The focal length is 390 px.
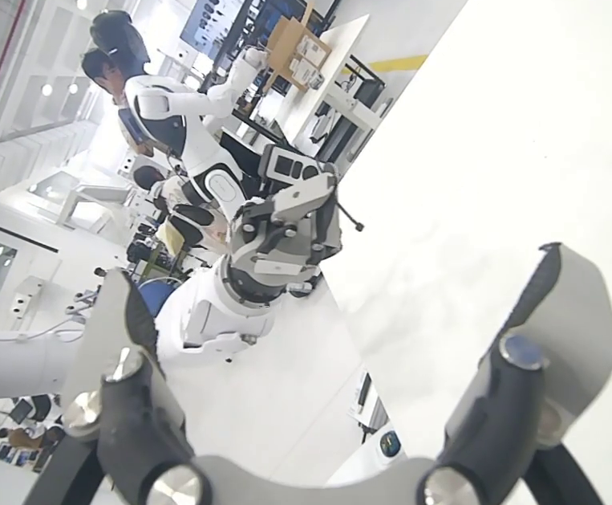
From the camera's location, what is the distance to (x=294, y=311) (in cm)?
232.9

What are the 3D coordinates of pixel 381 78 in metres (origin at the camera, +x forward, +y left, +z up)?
(2.615, -0.573, 1.274)

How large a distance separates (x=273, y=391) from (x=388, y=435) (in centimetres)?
159.3

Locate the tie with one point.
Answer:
[355,221]

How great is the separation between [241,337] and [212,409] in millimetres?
2831

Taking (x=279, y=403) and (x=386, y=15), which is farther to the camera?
(x=386, y=15)

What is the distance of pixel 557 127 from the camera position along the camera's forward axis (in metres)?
0.316

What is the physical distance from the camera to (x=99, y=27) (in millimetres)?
1458

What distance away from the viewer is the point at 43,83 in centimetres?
518.2

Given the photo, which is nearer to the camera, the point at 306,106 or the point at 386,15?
the point at 306,106

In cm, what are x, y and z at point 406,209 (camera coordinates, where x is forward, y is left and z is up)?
(46.5, -13.4, 5.7)

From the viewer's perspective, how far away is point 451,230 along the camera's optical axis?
0.378 meters

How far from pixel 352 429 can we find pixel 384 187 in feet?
4.216

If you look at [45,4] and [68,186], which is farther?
[68,186]

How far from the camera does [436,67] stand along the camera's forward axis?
1.846ft

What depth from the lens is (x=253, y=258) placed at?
295 mm

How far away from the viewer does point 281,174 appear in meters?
0.353

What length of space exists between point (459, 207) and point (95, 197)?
5.818m
